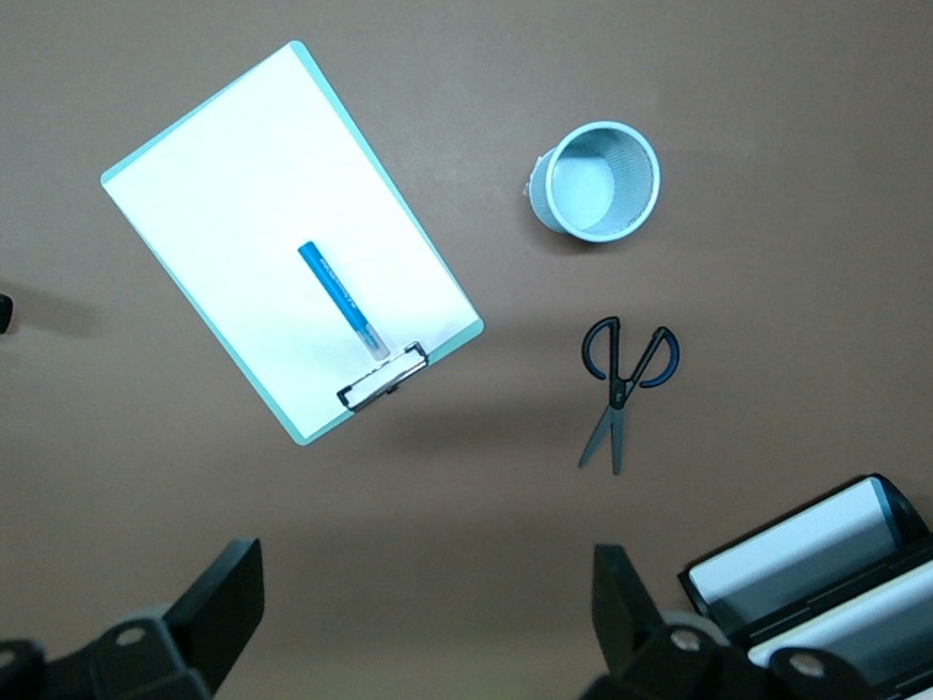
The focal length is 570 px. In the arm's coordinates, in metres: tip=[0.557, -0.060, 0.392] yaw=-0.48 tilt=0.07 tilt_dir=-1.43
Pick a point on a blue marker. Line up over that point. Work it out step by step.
Blue marker: at (309, 251)
Spot straight below the gripper: (439, 346)
Error right in the picture ~ -0.116 m
Error up in the picture ~ 0.094 m
Picture right, in the arm's axes = (cos(yaw), sin(yaw)) = (cos(-0.48), sin(-0.48)) = (0.887, -0.462)
Picture up, in the arm's axes = (-sin(yaw), cos(yaw)) = (0.462, 0.887)
Move = error right * picture right + error up * picture up = -0.116 * (0.887, -0.462) + 0.094 * (0.462, 0.887) = (-0.059, 0.137) m
Target = tip + move = (0.557, -0.060) + (-0.059, 0.137) = (0.498, 0.077) m
Length of the move = sqrt((-0.059)**2 + 0.137**2) = 0.149 m
Lined up before moving (within 0.02 m)? 0.149 >= 0.02, so no
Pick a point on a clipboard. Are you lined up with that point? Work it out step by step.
Clipboard: at (267, 171)
Spot straight below the gripper: (439, 346)
Error right in the picture ~ -0.153 m
Error up in the picture ~ 0.166 m
Picture right, in the arm's axes = (cos(yaw), sin(yaw)) = (cos(-0.48), sin(-0.48)) = (0.887, -0.462)
Picture up, in the arm's axes = (-sin(yaw), cos(yaw)) = (0.462, 0.887)
Move = error right * picture right + error up * picture up = -0.153 * (0.887, -0.462) + 0.166 * (0.462, 0.887) = (-0.059, 0.218) m
Target = tip + move = (0.557, -0.060) + (-0.059, 0.218) = (0.498, 0.158) m
Length of the move = sqrt((-0.059)**2 + 0.218**2) = 0.226 m
Lined up (within 0.02 m)? 0.226 >= 0.02, so no
